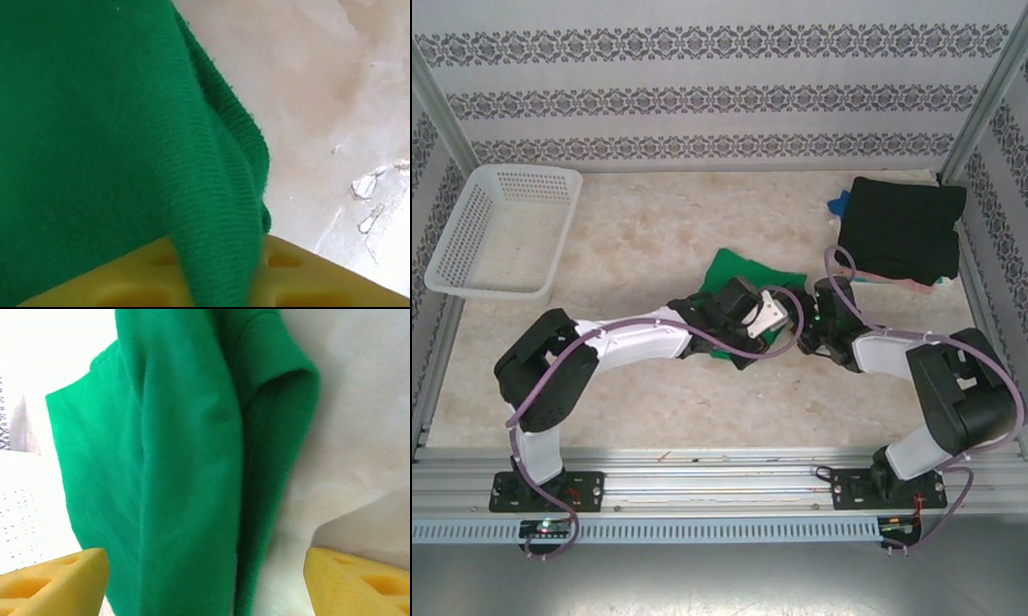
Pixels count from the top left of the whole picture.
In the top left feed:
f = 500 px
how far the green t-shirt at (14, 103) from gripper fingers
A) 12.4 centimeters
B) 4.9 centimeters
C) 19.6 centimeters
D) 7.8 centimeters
D
